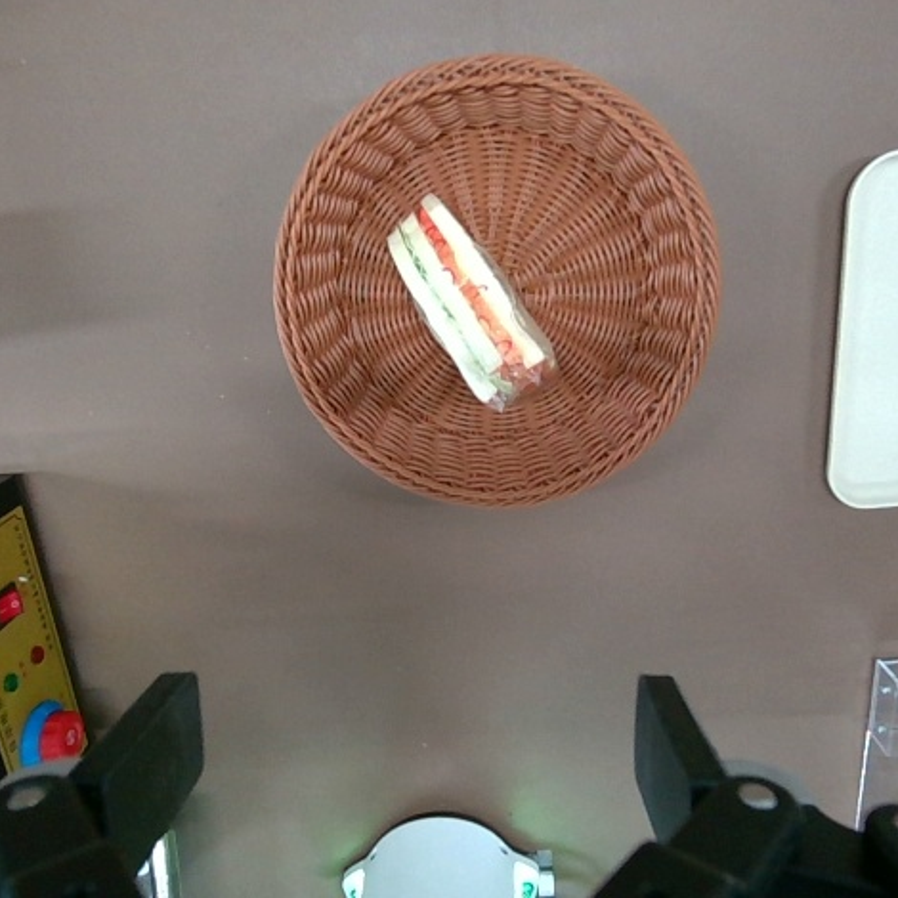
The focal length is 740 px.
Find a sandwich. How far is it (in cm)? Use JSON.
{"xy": [465, 302], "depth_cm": 45.1}
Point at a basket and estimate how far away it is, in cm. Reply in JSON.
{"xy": [629, 192], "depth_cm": 50.1}
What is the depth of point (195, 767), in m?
0.15
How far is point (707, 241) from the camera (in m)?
0.47
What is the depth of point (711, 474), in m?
0.58
